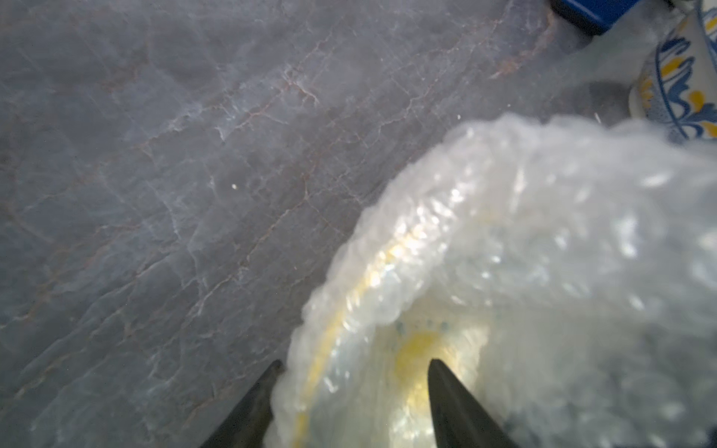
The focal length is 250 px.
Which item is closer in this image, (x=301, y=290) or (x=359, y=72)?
(x=301, y=290)

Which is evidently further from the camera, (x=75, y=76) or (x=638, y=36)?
(x=638, y=36)

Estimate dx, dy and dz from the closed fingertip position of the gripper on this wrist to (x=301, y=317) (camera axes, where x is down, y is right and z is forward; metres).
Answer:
(-0.012, -0.024, 0.016)

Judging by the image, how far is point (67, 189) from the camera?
0.091 m

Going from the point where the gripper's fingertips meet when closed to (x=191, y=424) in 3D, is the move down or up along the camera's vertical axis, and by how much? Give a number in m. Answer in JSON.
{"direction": "down", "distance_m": 0.019}

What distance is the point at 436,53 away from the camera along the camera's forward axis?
158mm

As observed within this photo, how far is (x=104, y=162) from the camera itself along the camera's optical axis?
0.315ft

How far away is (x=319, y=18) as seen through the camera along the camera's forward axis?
0.134 meters

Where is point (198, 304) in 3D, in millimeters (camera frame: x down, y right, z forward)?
(29, -62, 100)

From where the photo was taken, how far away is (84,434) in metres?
0.084

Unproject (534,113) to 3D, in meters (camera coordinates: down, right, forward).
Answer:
(-0.076, 0.128, 0.180)

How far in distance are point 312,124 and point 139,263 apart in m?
0.091

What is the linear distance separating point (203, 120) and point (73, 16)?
5.8cm

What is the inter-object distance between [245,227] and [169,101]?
0.059 metres

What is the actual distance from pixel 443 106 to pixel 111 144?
0.539ft

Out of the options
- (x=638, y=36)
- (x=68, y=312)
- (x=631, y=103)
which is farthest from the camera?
(x=638, y=36)

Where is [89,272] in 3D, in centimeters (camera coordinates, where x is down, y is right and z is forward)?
(1.6, -9.6, 9.0)

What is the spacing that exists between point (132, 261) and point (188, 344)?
3.6cm

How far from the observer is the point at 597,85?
21.2 cm

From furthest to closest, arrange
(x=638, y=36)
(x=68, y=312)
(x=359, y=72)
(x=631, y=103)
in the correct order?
1. (x=638, y=36)
2. (x=631, y=103)
3. (x=359, y=72)
4. (x=68, y=312)

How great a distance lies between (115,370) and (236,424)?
0.197 ft

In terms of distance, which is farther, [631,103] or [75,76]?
[631,103]

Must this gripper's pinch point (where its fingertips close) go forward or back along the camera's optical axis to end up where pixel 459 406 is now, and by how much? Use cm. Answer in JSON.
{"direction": "back", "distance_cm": 2.6}

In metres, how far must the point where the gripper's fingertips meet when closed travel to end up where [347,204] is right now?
0.067

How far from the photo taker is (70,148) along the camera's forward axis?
93 mm

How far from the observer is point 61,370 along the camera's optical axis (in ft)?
0.277

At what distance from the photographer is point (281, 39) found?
0.413ft
